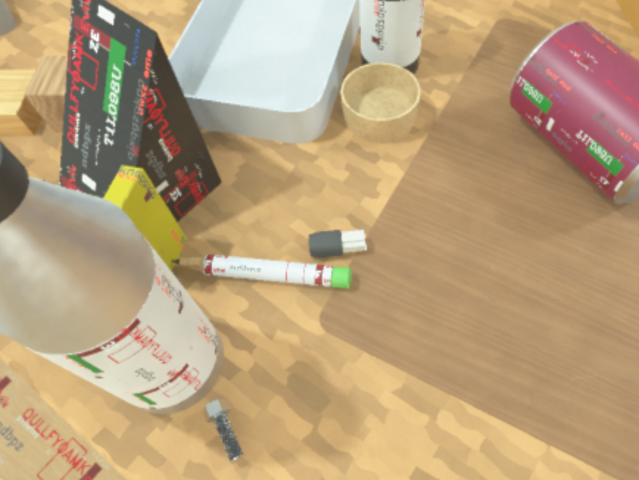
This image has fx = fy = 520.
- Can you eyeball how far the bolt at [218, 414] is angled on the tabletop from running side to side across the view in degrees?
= 63
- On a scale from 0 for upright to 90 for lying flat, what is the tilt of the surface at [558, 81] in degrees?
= 40
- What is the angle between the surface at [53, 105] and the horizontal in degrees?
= 90
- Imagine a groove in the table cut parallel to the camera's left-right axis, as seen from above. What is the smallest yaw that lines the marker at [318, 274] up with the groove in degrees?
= 9
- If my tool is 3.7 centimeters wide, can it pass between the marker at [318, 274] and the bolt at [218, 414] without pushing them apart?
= Yes.
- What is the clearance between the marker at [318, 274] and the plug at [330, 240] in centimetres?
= 0.7
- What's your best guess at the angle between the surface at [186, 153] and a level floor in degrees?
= 90
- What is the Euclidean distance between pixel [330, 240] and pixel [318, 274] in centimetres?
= 2.4
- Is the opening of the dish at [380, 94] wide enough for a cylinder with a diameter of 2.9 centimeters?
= Yes.
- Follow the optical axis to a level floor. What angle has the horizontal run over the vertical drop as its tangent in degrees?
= 30
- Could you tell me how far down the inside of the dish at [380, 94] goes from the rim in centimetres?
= 2.2
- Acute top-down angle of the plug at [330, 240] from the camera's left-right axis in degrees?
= 4
